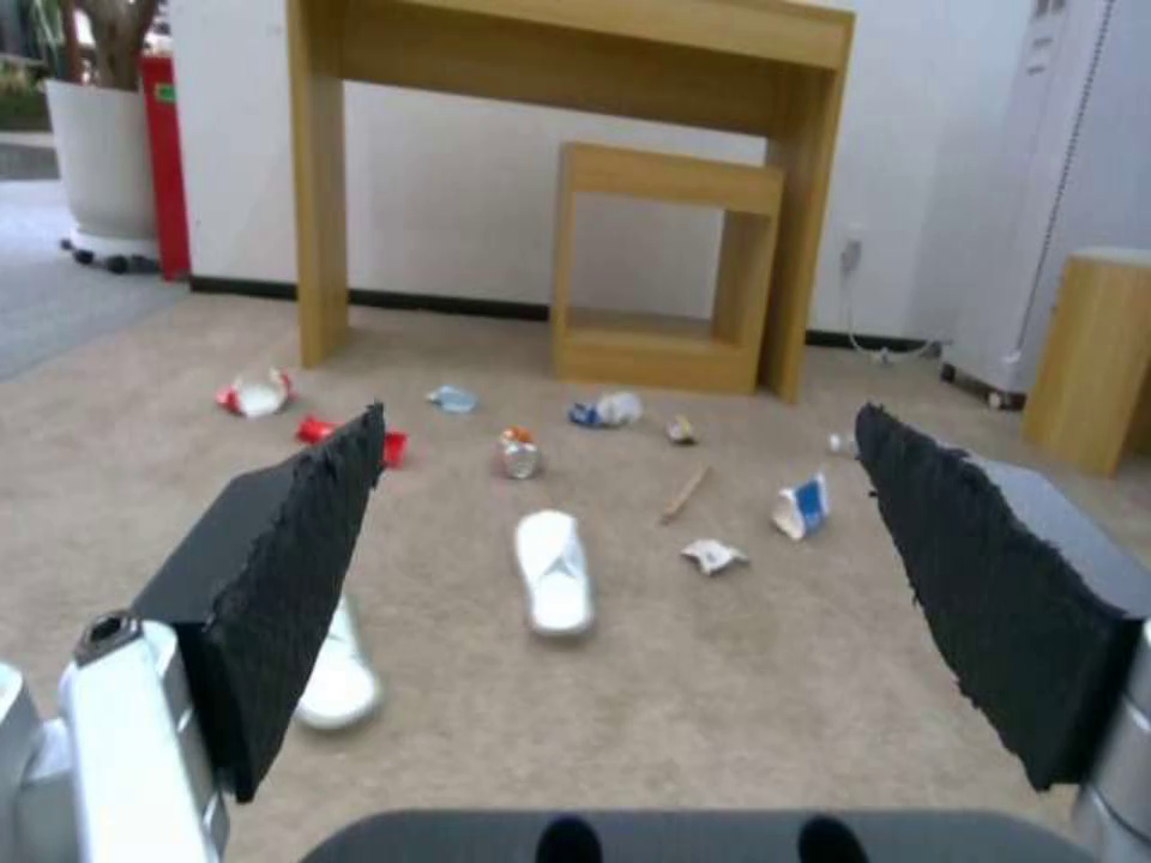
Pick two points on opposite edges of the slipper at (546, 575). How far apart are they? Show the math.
Real size: about 9.2 cm
Edges: (523, 580), (585, 567)
Apparent size = sqrt((585 - 523)^2 + (580 - 567)^2) = 63 px
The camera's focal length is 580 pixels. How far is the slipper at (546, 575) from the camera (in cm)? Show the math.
Depth = focal length * real size / apparent size = 580 * 9.2 / 63 = 84.7 cm
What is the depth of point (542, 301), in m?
2.136
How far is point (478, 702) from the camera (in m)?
0.656
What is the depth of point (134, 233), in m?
2.090
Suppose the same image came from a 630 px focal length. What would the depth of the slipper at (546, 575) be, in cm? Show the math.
Depth = focal length * real size / apparent size = 630 * 9.2 / 63 = 92.0 cm
